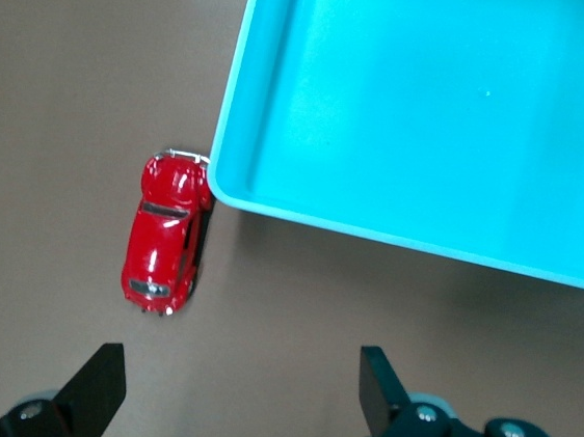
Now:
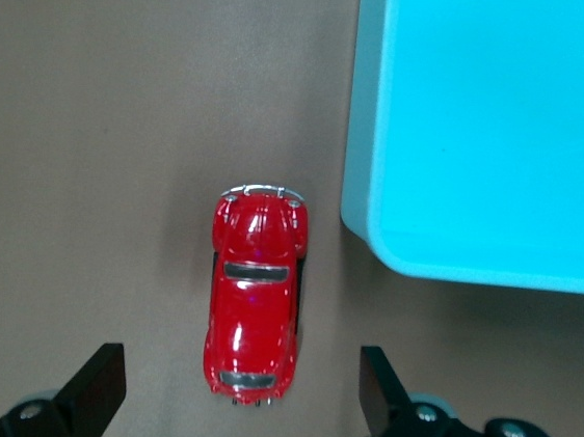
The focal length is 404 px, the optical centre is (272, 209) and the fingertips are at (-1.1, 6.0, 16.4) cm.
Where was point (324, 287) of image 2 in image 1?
[223, 235]
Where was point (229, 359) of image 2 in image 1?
[137, 272]
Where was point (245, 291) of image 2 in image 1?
[155, 223]
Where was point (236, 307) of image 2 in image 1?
[146, 235]
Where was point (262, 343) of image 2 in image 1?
[162, 263]
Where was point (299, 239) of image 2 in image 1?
[204, 193]
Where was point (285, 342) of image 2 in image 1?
[180, 266]
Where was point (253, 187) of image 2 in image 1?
[178, 152]
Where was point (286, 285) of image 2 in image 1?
[184, 224]
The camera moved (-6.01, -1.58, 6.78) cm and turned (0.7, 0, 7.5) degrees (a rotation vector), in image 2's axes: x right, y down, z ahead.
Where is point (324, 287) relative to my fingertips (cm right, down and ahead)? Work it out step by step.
Same point in image 1: (223, 235)
Lens distortion: small
Without the rotation = (223, 235) rotated by (-0.7, 0, -7.5) degrees = (227, 246)
Parallax in x = 227 − 324 = -97 px
Pixels from centre = 227 − 272 = -45 px
Depth = (focal length × move right − pixels from centre × move ahead) / parallax = (404 × (-6.01) − (-45) × 6.78) / (-97) = (-2428.04 − (-305.1)) / (-97) = -2122.94 / (-97) = 21.9 cm
Right of the camera = (x − centre x) × depth / focal length = (324 − 272) × 21.9 / 404 = 2.8 cm
Down from the camera = (y − centre y) × depth / focal length = (287 − 209) × 21.9 / 404 = 4.2 cm
From the fingertips = (right, down, depth) − fingertips = (2.8, 4.2, 21.9) − (-1.1, 6.0, 16.4) = (3.9, -1.8, 5.5) cm
Would closing now pinch that exact spot? no
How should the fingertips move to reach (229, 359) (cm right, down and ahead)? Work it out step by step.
Same point in image 1: (137, 272)
Lens distortion: small
Without the rotation = (137, 272) rotated by (-0.7, 0, -7.5) degrees = (146, 294)
Parallax in x = 146 − 229 = -83 px
Pixels from centre = 146 − 272 = -126 px
Depth = (focal length × move right − pixels from centre × move ahead) / parallax = (404 × (-6.01) − (-126) × 6.78) / (-83) = (-2428.04 − (-854.28)) / (-83) = -1573.76 / (-83) = 19.0 cm
Right of the camera = (x − centre x) × depth / focal length = (229 − 272) × 19.0 / 404 = -2.0 cm
Down from the camera = (y − centre y) × depth / focal length = (359 − 209) × 19.0 / 404 = 7.1 cm
From the fingertips = (right, down, depth) − fingertips = (-2.0, 7.1, 19.0) − (-1.1, 6.0, 16.4) = (-0.9, 1.1, 2.6) cm
Would closing now pinch that exact spot? no
